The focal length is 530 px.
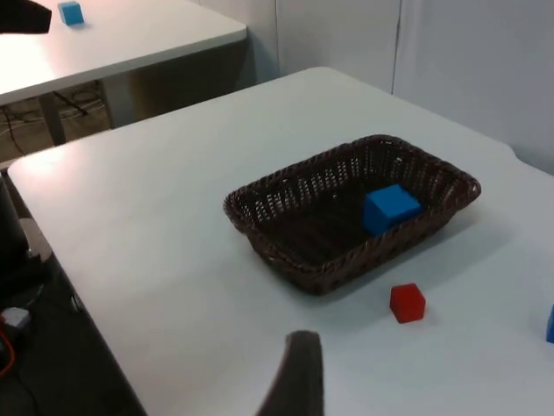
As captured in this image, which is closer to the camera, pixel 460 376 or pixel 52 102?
pixel 460 376

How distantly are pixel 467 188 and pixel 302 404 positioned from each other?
2.093 ft

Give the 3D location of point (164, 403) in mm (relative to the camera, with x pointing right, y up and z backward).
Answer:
(-107, -186, -507)

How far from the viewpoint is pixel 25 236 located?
0.60 m

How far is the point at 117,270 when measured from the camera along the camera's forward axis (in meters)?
0.66

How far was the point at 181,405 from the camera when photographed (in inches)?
19.87

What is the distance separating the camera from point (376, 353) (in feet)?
1.79

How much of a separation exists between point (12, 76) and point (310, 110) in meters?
0.65

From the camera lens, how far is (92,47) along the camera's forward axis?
1.29m

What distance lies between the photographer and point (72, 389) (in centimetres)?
141.0

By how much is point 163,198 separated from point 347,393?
16.29 inches

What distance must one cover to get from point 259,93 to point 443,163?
1.595 feet

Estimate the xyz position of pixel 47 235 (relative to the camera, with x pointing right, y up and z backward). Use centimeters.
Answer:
(-31.0, -3.8, -72.6)

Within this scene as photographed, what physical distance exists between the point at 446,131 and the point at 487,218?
25.4 cm

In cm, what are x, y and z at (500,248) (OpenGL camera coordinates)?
(27.9, -5.1, -67.4)

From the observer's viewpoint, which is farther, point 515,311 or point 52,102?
point 52,102

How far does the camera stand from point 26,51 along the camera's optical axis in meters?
1.28

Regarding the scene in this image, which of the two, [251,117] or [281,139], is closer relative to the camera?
[281,139]

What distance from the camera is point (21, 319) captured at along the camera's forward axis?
1.54 metres

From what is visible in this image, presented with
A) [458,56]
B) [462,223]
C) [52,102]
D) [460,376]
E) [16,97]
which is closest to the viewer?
[460,376]

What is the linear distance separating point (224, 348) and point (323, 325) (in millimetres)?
109

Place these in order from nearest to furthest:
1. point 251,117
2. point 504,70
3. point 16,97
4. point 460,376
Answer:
point 460,376 → point 504,70 → point 251,117 → point 16,97

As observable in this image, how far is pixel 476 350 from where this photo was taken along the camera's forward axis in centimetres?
54.5
